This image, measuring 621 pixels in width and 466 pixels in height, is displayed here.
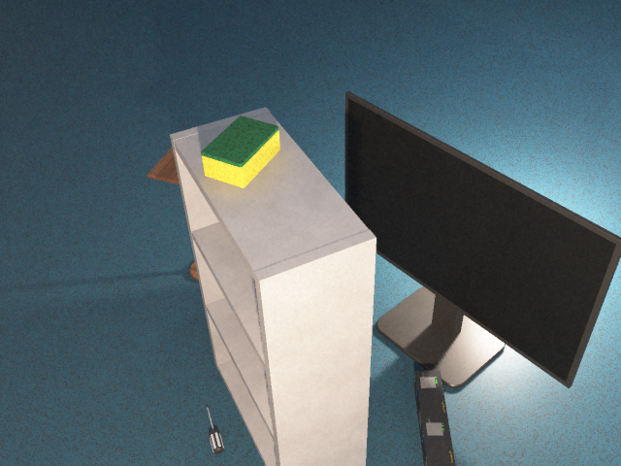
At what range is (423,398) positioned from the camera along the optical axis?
4.090 ft

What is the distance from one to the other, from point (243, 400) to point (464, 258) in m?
0.479

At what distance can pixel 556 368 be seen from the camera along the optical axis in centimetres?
117.0

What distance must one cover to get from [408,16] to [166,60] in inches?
34.14

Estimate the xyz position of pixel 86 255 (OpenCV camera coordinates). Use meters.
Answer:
(-0.517, 0.053, 1.603)

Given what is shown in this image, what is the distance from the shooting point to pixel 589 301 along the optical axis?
1041 millimetres

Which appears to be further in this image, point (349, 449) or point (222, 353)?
point (222, 353)

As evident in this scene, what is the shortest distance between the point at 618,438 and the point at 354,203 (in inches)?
25.33

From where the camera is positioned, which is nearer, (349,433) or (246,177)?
(246,177)

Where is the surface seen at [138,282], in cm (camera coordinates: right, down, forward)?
(-38.1, 10.9, 153.6)

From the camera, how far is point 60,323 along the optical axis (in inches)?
57.20

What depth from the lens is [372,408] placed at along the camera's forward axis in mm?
1279

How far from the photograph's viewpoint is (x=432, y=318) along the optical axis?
1.402 meters

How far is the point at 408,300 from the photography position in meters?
1.459

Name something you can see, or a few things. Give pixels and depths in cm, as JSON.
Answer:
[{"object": "sponge", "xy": [241, 151], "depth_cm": 89.4}]

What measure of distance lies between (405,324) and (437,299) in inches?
3.77

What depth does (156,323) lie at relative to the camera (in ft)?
4.741

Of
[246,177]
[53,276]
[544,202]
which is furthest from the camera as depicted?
[53,276]
